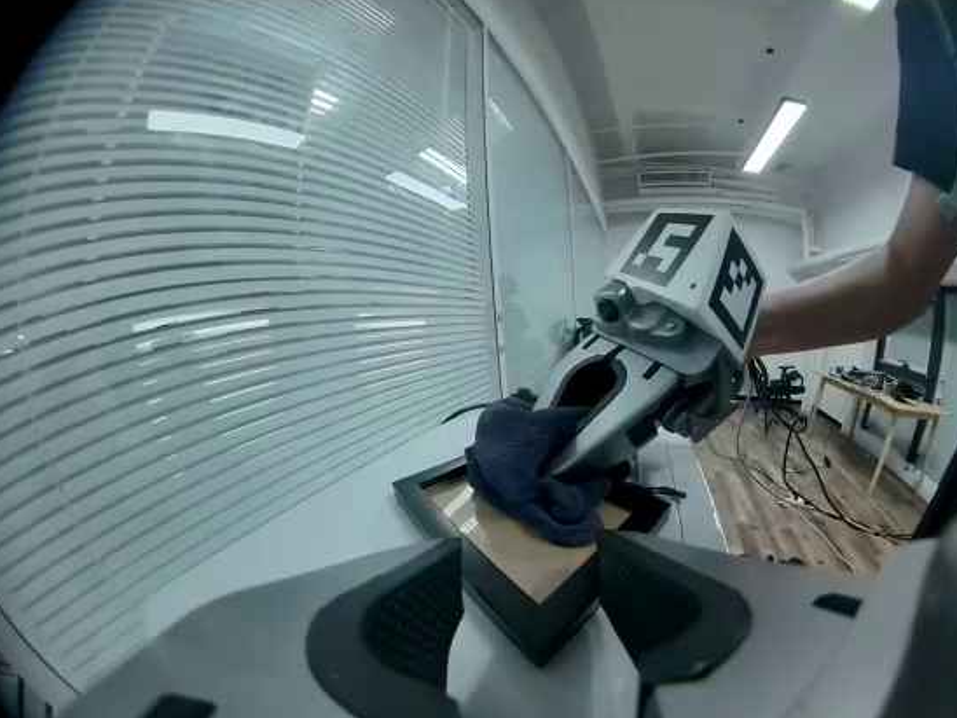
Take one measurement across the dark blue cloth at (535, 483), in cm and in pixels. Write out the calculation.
True size ≈ 7.3 cm
Endpoints: (529, 525), (547, 409)
Apparent size = √((547 - 529)² + (525 - 409)²) = 117 px
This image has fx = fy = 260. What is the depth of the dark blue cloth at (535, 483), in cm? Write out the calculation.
Distance from the camera = focal length · true size / apparent size = 260 · 7.3 / 117 = 16.2 cm
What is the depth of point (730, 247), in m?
0.111
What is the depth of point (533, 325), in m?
1.017
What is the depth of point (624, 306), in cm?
16.1
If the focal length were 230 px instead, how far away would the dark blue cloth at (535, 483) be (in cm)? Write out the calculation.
Distance from the camera = focal length · true size / apparent size = 230 · 7.3 / 117 = 14.4 cm
